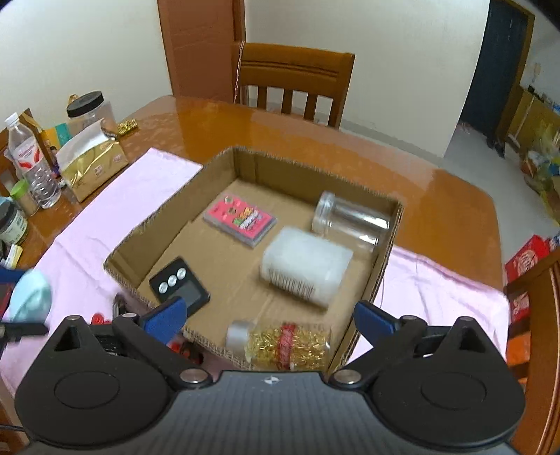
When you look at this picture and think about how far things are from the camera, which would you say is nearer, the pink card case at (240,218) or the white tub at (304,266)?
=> white tub
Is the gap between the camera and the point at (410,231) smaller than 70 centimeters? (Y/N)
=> Y
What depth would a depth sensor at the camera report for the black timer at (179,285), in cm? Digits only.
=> 28.1
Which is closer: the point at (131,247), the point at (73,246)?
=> point at (131,247)
